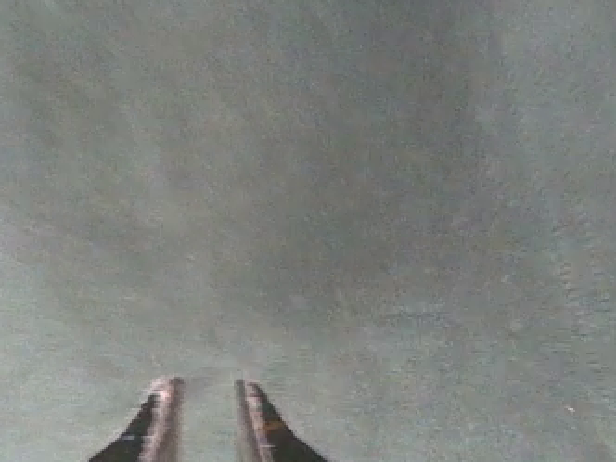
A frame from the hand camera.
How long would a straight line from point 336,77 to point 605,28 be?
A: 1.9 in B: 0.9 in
A: 1.9 in
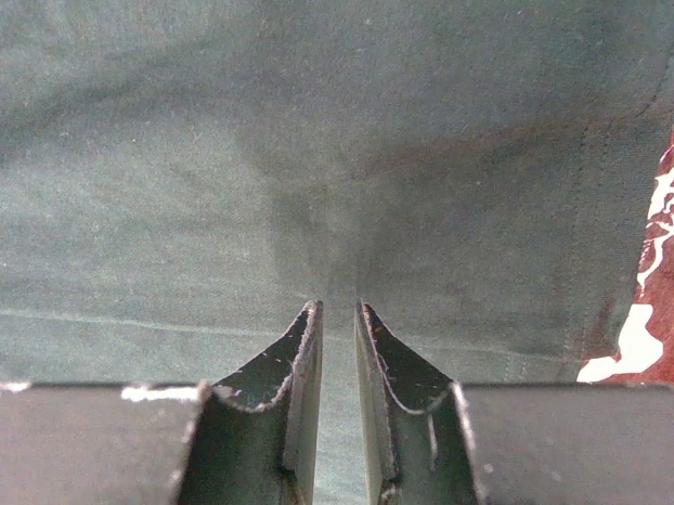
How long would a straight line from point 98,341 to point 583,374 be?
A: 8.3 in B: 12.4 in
A: 8.3 in
